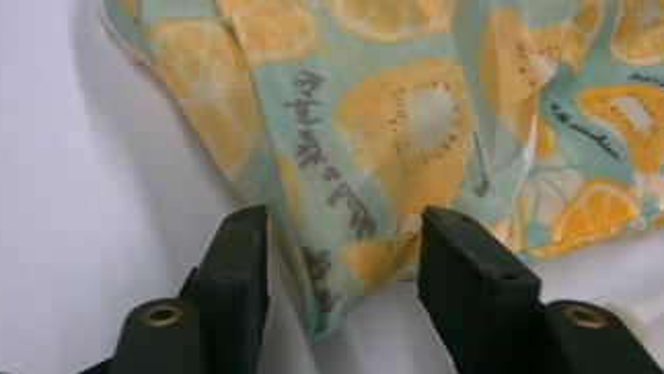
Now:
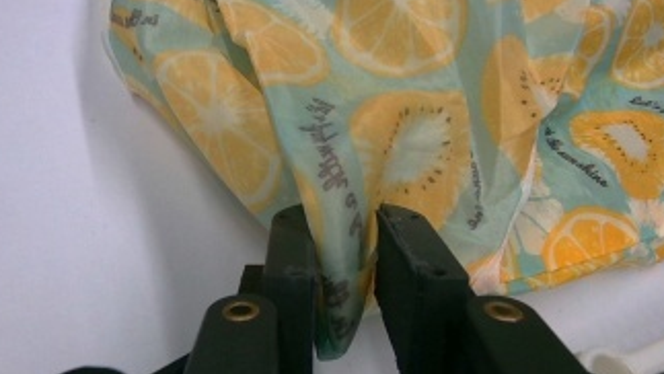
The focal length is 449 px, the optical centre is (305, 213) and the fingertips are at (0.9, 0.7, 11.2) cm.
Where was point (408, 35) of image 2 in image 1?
[402, 3]
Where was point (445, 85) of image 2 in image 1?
[440, 52]
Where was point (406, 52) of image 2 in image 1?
[400, 19]
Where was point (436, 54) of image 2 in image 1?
[431, 21]
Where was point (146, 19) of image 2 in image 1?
out of view
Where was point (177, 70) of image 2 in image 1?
[171, 42]
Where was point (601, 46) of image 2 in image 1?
[597, 21]
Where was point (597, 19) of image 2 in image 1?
out of view
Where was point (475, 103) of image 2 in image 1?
[473, 72]
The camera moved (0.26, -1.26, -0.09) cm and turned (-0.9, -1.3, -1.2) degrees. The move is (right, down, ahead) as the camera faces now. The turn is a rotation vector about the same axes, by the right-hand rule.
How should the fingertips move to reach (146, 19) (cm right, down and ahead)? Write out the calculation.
In image 1: out of view, so can't triangulate
Estimated depth ≈ 11.1 cm
Right of the camera = (x − centre x) × depth ÷ focal length = (146 − 305) × 11.1 ÷ 449 = -3.9 cm
Down from the camera = (y − centre y) × depth ÷ focal length = (19 − 213) × 11.1 ÷ 449 = -4.8 cm
From the fingertips = (right, down, depth) − fingertips = (-3.9, -4.8, 11.1) − (0.9, 0.7, 11.2) = (-4.8, -5.5, -0.1) cm
Between the fingers? no
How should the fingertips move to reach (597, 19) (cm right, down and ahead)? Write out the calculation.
In image 1: out of view, so can't triangulate
Estimated depth ≈ 17.7 cm
Right of the camera ≈ 11.7 cm
Down from the camera ≈ -7.7 cm
From the fingertips = (right, down, depth) − fingertips = (11.7, -7.7, 17.7) − (0.9, 0.7, 11.2) = (10.8, -8.4, 6.5) cm
Between the fingers? no
